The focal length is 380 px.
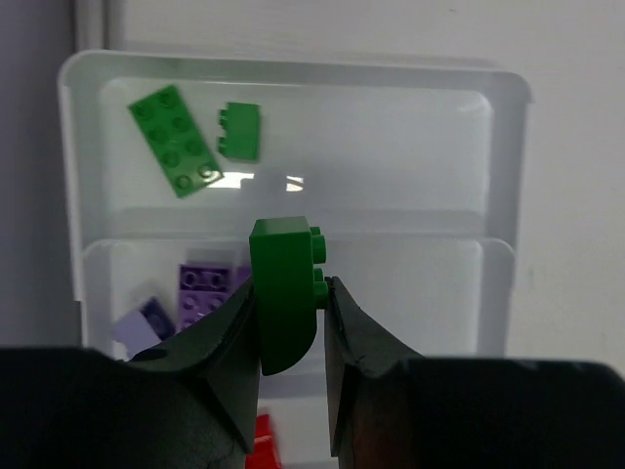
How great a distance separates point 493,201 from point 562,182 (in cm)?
5.8

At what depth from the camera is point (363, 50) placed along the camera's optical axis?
25.5 centimetres

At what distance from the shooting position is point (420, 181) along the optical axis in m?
0.27

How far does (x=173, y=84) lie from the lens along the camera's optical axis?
0.24 m

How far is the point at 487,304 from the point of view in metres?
0.29

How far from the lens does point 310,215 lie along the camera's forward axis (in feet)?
0.86

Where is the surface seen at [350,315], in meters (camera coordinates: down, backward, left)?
(0.021, -0.101, -0.010)

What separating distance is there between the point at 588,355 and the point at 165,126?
360 millimetres

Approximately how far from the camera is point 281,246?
11.7cm

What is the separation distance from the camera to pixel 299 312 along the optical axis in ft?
0.40

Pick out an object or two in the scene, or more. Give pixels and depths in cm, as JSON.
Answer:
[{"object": "tray", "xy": [509, 194], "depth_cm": 27.9}]

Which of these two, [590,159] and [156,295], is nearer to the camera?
[156,295]

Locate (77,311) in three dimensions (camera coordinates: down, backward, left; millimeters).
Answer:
(51, -261, 161)

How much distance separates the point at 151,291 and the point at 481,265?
234mm

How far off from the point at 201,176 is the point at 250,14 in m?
0.11

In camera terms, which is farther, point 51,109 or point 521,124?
point 521,124

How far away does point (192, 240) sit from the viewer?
25.3 centimetres

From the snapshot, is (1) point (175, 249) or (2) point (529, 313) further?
(2) point (529, 313)
